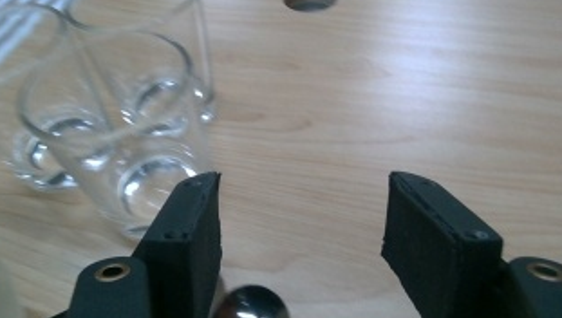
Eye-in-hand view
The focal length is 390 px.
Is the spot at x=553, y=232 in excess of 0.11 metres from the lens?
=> yes
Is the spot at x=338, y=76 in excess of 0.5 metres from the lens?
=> no
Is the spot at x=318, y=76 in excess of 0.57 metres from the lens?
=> no
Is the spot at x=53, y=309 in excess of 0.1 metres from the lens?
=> yes
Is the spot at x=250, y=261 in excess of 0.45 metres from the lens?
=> no
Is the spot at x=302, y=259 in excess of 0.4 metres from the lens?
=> no
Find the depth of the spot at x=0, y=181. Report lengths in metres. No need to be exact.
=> approximately 0.24 metres
